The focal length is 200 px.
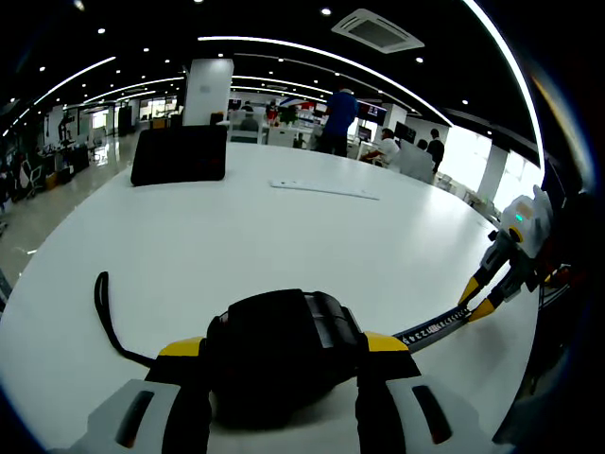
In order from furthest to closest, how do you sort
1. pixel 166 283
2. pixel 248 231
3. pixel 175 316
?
pixel 248 231, pixel 166 283, pixel 175 316

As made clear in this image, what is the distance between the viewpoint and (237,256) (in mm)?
226

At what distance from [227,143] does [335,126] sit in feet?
7.423

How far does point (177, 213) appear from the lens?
27.6 cm

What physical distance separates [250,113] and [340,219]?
2.770 meters

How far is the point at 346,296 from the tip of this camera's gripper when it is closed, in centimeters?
10.5

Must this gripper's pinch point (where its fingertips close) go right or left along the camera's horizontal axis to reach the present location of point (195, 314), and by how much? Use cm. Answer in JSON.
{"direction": "left", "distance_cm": 8.9}

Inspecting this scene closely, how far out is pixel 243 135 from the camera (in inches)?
98.70

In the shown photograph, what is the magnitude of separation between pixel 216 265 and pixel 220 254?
0.018 m

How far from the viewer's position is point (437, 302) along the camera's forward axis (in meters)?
0.214

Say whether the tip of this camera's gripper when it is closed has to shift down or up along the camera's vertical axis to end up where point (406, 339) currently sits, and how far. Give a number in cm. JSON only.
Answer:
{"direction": "down", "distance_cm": 3.9}

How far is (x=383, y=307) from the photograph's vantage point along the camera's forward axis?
0.647ft

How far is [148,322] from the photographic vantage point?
0.132 meters

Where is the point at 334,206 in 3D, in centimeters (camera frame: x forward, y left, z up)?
(39.8, -8.5, 6.7)

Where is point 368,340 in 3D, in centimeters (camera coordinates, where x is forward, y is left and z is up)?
(8.7, -3.8, -5.1)

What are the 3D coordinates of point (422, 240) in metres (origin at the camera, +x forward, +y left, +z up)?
(0.358, -0.272, -0.002)

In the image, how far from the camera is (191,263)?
20.2 centimetres

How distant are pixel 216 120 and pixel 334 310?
5.477 metres

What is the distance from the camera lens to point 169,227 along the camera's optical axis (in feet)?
0.804

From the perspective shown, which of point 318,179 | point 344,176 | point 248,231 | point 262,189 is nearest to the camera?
point 248,231

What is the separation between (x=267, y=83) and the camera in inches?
201.37

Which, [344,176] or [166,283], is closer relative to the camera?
[166,283]

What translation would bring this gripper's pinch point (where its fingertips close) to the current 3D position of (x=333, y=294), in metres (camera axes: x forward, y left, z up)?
(0.088, -0.040, 0.000)

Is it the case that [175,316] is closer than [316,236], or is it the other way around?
[175,316]

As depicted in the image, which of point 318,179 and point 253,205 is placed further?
point 318,179

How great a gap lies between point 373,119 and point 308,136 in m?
1.453

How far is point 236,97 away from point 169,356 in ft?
23.627
